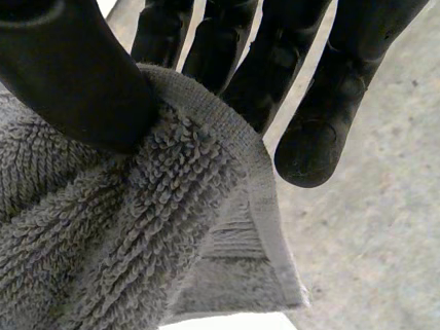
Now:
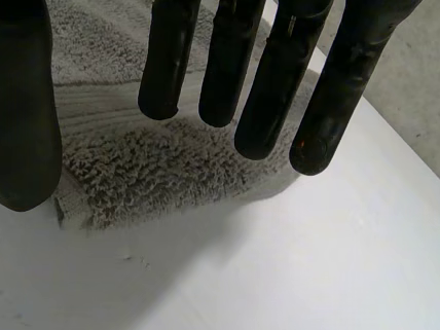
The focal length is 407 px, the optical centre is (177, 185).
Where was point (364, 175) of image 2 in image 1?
out of view
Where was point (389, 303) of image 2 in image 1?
out of view
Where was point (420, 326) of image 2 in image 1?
out of view
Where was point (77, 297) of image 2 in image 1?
out of view
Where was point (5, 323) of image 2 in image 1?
out of view
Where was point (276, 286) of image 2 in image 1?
out of view
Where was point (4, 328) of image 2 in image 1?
out of view
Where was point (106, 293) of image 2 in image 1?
out of view
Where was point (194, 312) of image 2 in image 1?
out of view
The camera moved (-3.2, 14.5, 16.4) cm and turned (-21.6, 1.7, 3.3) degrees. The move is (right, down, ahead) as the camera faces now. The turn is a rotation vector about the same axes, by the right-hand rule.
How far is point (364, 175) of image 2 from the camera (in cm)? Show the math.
Match in image 1: out of view, so can't triangulate
Depth by eye ~ 36.2 cm
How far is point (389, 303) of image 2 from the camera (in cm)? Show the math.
Match in image 1: out of view, so can't triangulate
Depth by eye ~ 24.2 cm
